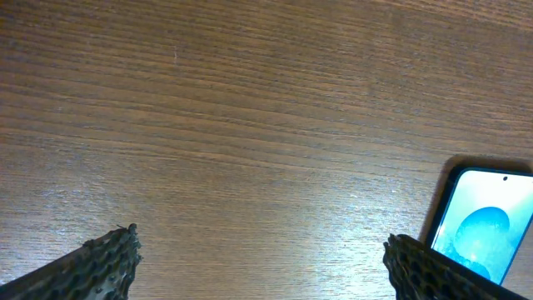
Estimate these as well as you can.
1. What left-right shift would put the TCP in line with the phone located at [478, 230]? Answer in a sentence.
For the fingers to line up with the phone located at [478, 230], the hand should shift 163 mm to the right.
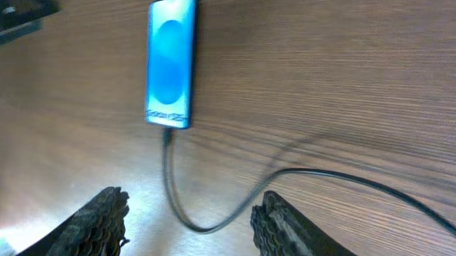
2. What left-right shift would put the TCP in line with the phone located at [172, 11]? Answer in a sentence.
For the fingers to line up with the phone located at [172, 11], the hand should shift 26 mm to the left.
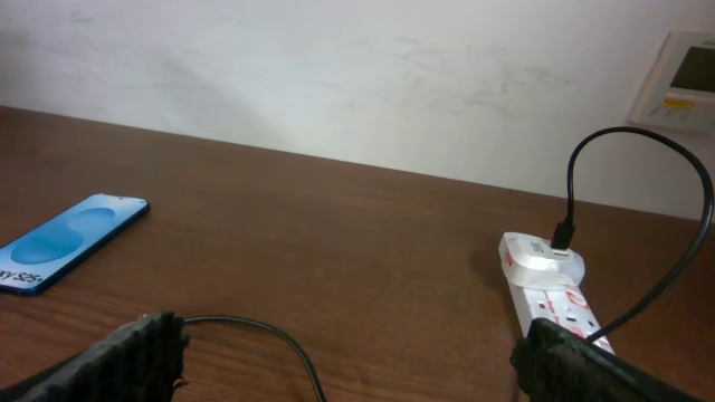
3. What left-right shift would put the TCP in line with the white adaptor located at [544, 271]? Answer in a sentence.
For the fingers to line up with the white adaptor located at [544, 271], the hand should shift 176 mm to the right.
